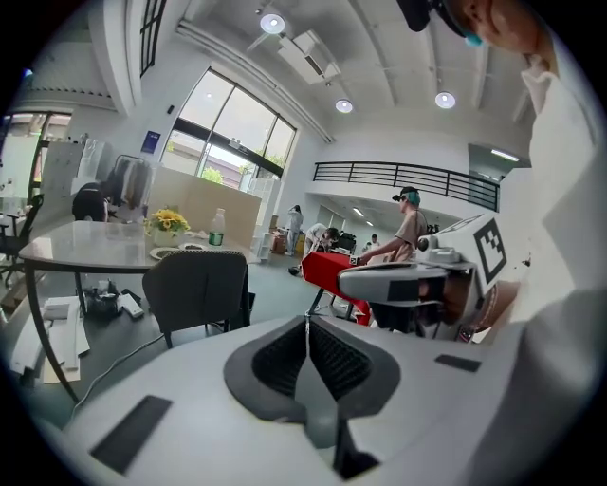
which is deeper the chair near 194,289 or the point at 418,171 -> The point at 418,171.
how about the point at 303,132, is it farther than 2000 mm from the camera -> Yes.
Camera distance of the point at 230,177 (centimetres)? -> About 366.7 cm.
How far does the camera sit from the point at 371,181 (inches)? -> About 160.2 in.
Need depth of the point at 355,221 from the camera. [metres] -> About 6.620 m.
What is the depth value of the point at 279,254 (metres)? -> About 4.241 m.
